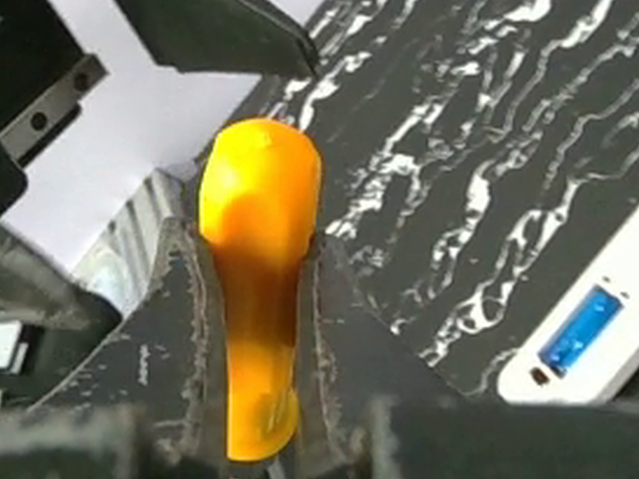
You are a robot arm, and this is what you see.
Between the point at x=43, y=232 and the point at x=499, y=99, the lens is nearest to the point at x=499, y=99.
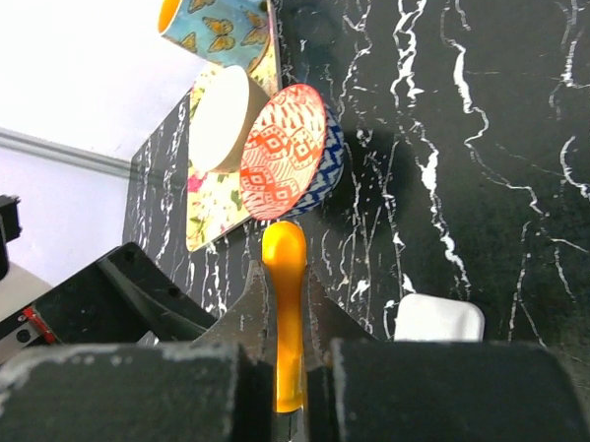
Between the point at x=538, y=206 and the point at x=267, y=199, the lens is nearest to the point at x=538, y=206.
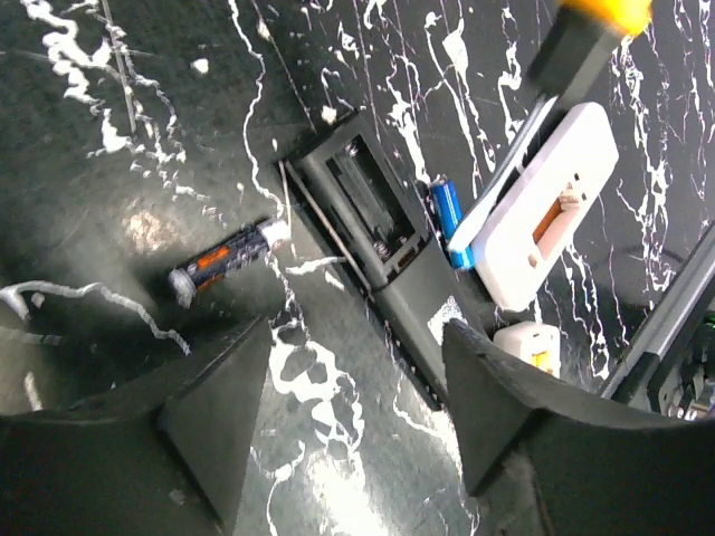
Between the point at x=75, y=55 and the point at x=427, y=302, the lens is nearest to the point at x=75, y=55.
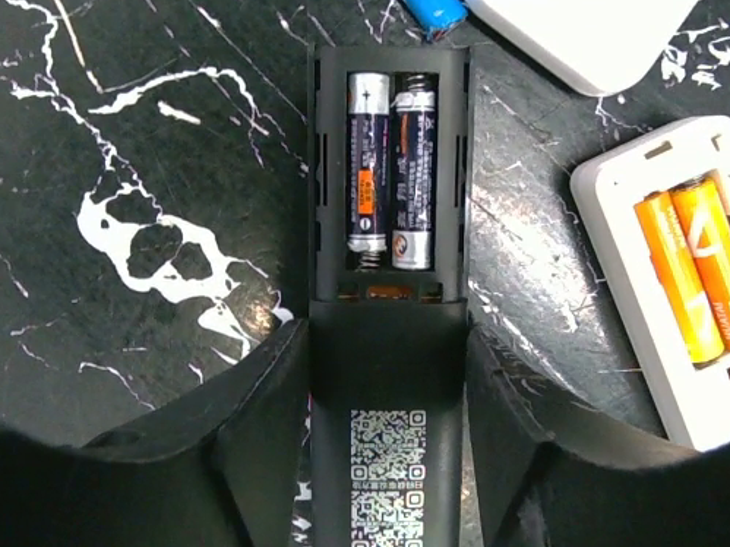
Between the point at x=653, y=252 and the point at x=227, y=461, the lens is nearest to the point at x=227, y=461.
